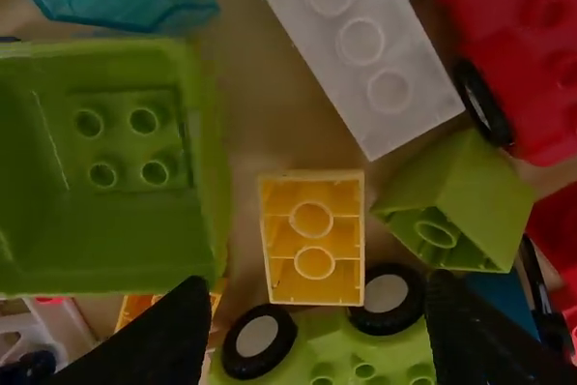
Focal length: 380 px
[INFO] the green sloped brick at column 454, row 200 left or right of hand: right
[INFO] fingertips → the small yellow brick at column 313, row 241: 1.1 inches
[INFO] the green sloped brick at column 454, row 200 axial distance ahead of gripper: 0.8 inches
